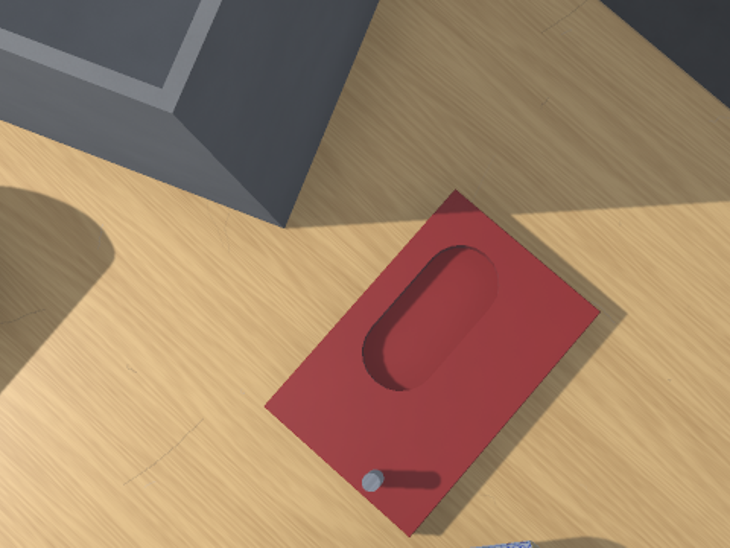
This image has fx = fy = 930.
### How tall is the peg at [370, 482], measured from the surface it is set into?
~2.5 centimetres

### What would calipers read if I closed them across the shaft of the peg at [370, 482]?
~0.9 centimetres

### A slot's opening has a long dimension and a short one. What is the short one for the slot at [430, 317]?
~3.9 centimetres

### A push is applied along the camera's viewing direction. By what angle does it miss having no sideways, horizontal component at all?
~10°

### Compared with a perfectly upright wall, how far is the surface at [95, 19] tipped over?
~90°

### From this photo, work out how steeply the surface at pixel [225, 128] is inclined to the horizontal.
~90°

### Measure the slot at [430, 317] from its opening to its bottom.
~0.9 centimetres

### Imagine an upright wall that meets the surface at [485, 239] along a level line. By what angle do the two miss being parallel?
~90°

